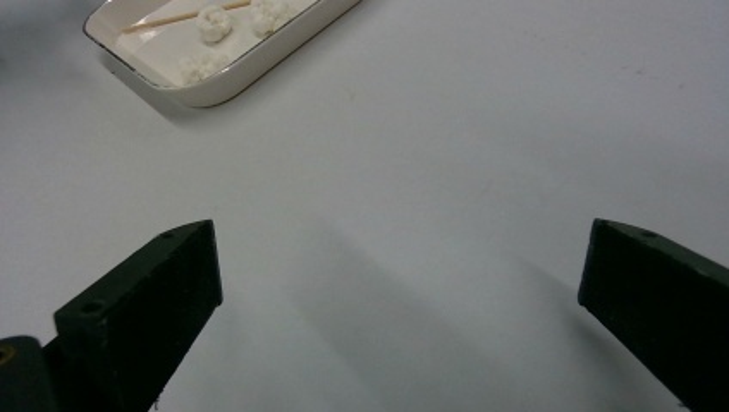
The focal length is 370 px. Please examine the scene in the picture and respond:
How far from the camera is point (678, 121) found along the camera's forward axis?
12.8 centimetres

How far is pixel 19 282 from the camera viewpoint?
5.81 inches

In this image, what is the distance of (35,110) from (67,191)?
89 mm

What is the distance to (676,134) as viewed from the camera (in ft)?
0.412

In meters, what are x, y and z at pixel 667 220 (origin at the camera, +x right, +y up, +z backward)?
(0.091, -0.004, -0.110)

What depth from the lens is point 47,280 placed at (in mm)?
145

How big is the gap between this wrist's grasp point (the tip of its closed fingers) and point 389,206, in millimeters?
22

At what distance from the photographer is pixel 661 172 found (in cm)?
11.9

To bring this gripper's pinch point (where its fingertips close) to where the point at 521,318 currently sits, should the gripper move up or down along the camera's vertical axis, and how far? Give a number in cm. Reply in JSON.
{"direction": "down", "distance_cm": 2.3}

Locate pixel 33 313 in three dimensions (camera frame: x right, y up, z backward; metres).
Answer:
(-0.122, -0.039, -0.138)

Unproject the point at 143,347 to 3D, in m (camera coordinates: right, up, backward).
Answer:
(-0.036, -0.023, -0.061)

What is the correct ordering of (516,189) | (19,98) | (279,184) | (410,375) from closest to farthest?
(410,375) < (516,189) < (279,184) < (19,98)

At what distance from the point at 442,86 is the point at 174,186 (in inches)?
4.86

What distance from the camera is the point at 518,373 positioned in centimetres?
9.6

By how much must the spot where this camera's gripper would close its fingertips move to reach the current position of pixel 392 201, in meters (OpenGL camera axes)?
(0.002, 0.010, -0.021)

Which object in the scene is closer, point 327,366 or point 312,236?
point 327,366

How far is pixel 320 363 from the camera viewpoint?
107mm

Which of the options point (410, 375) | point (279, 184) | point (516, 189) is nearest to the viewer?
point (410, 375)

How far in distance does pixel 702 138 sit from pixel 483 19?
4.14 inches

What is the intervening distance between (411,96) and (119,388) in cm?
14.2

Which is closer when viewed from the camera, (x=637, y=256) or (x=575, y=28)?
(x=637, y=256)

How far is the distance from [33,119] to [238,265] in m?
0.184

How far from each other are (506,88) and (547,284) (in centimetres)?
8.5

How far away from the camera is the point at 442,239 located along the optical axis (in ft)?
0.398

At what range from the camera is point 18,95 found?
23.4 cm

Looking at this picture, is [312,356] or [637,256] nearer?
[637,256]

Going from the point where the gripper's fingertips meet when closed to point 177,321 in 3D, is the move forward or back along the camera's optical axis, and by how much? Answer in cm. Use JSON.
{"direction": "back", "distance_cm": 4.1}
